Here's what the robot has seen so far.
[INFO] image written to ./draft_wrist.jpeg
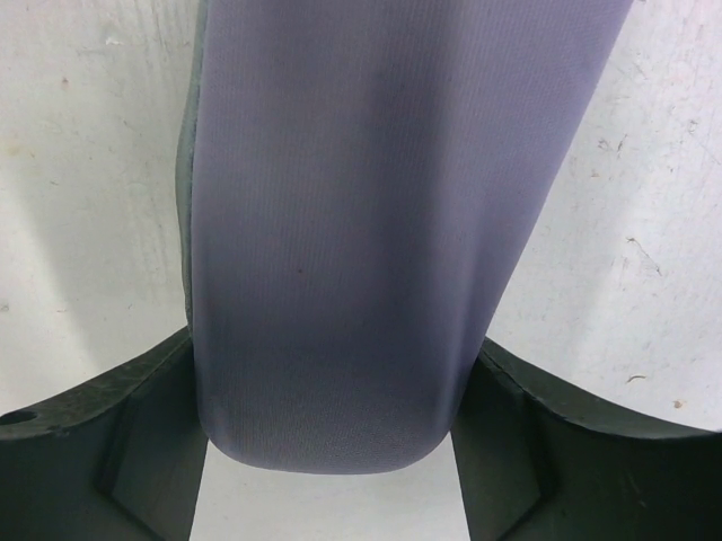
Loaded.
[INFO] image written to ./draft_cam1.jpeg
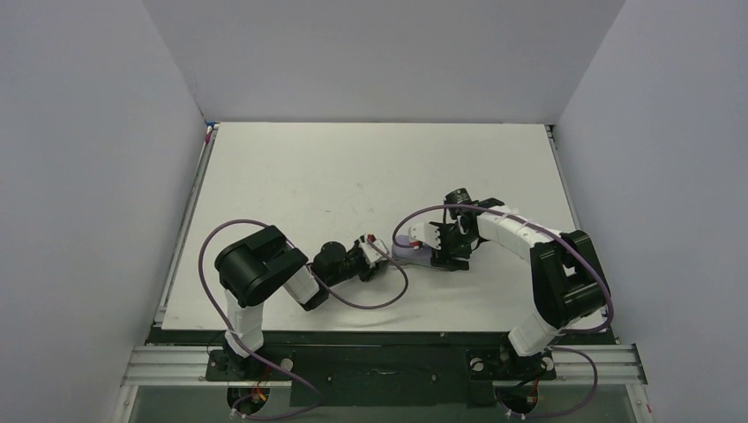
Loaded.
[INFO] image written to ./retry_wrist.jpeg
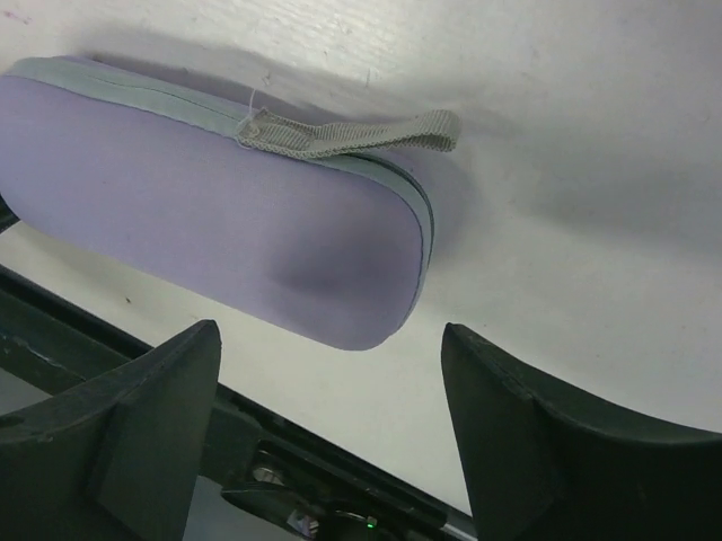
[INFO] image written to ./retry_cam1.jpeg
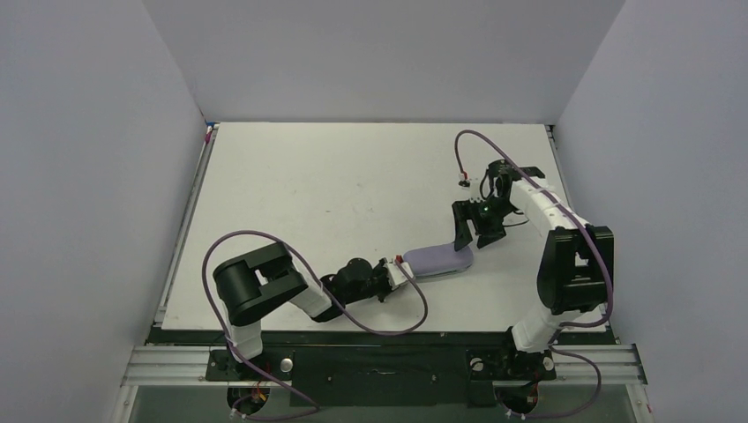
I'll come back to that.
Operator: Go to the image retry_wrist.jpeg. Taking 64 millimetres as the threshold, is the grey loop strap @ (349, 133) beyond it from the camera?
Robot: yes
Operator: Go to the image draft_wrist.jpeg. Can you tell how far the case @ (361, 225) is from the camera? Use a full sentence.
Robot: The camera sees the case @ (361, 225) at a depth of 92 millimetres.
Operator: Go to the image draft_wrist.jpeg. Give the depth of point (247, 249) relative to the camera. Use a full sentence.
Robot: Point (247, 249) is at a depth of 93 millimetres.
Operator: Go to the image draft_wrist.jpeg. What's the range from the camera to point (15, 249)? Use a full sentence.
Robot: Along the camera's viewing axis, point (15, 249) is 135 millimetres out.
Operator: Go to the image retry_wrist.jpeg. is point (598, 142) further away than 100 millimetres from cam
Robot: yes
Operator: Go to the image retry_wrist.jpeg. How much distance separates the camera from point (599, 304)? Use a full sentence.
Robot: The range from the camera to point (599, 304) is 197 millimetres.
